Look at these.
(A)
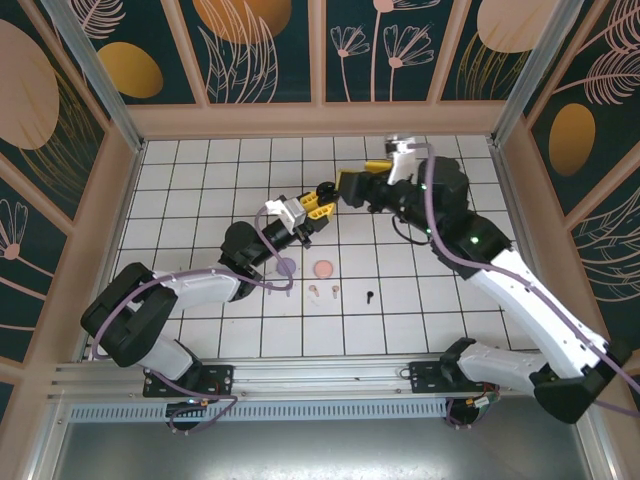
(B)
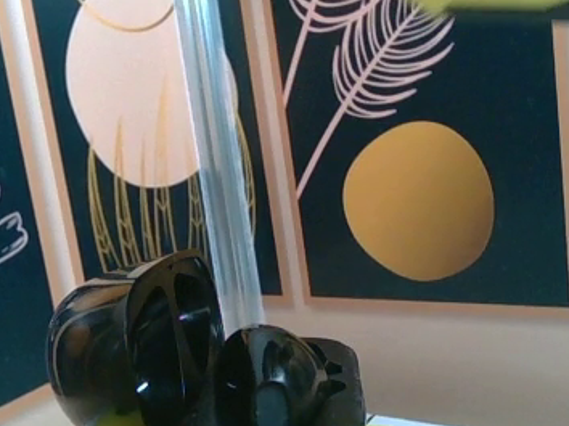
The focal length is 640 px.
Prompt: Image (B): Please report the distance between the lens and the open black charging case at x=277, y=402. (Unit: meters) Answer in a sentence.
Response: The camera is separated from the open black charging case at x=277, y=402 by 0.065 metres.

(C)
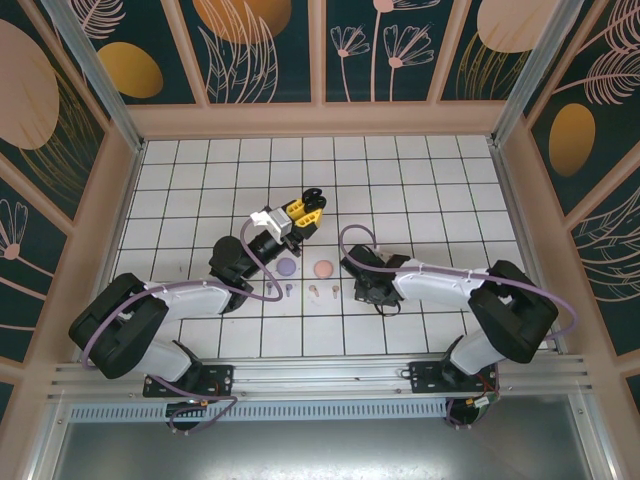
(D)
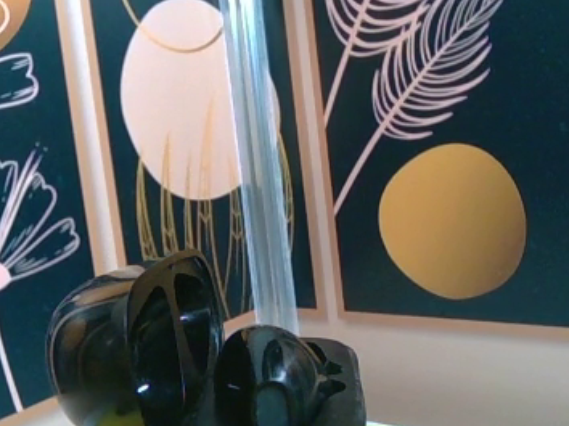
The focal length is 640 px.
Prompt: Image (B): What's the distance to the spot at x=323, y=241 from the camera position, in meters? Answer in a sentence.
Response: The spot at x=323, y=241 lies at roughly 0.790 metres from the camera.

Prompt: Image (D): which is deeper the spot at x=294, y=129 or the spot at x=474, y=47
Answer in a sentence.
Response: Comparing how far the spot at x=294, y=129 and the spot at x=474, y=47 are from the camera, the farther is the spot at x=294, y=129.

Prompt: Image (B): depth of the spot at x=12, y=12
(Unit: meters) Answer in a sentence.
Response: Measured from the camera, the spot at x=12, y=12 is 0.603 metres away.

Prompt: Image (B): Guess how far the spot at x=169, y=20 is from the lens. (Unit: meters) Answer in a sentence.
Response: The estimated depth of the spot at x=169, y=20 from the camera is 0.787 metres.

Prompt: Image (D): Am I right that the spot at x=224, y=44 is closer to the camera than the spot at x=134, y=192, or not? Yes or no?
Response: no

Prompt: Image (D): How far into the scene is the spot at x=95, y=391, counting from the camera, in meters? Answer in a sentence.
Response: The camera is separated from the spot at x=95, y=391 by 0.070 metres.

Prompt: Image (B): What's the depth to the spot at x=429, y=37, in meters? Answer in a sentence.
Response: From the lens, the spot at x=429, y=37 is about 0.671 metres away.

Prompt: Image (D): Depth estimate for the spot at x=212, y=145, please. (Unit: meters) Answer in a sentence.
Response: From where the picture was taken, the spot at x=212, y=145 is about 0.819 metres away.

